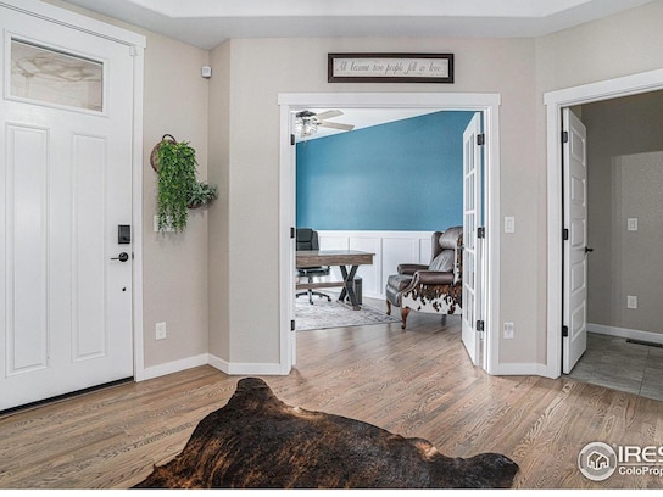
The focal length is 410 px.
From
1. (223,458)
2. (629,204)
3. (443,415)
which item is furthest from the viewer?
(629,204)

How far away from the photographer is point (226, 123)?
3.11 meters

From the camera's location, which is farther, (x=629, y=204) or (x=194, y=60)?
(x=629, y=204)

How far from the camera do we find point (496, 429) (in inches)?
87.2

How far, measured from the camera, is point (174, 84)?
122 inches

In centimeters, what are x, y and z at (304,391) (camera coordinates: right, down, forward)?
(-18, 95, 274)

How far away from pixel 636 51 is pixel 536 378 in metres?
2.28

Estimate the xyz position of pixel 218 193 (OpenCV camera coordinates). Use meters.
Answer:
(-0.87, -0.43, 3.18)

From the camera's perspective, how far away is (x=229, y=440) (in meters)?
2.01

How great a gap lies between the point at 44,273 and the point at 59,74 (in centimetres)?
124

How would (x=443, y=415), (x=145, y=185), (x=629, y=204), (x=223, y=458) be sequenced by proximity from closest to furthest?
1. (x=223, y=458)
2. (x=443, y=415)
3. (x=145, y=185)
4. (x=629, y=204)

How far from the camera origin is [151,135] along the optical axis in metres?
2.99

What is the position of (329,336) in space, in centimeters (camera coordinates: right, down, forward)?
(-2, 89, 414)

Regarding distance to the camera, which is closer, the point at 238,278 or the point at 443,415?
the point at 443,415

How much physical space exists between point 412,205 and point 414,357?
297cm

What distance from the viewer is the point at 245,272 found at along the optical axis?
310 centimetres

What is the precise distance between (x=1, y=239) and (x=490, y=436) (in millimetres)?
2899

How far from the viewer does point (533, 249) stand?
303cm

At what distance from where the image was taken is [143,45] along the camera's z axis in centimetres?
291

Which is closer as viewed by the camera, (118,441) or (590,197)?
(118,441)

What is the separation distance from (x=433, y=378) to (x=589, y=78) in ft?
7.69

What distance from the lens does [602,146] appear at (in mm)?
4180

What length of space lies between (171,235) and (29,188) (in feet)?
3.00
